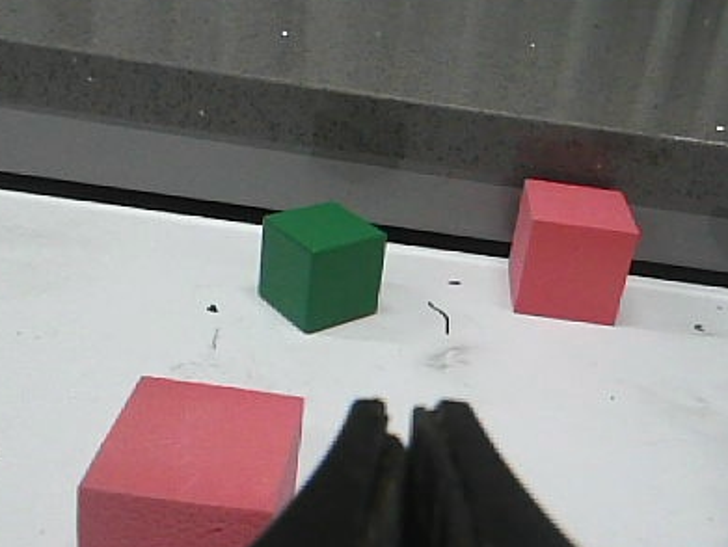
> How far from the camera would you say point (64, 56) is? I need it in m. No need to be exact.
0.55 meters
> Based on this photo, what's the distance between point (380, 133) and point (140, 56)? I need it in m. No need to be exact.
0.15 meters
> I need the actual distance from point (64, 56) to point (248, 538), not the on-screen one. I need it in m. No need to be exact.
0.37 meters
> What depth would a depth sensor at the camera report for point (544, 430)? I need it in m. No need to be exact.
0.43 meters
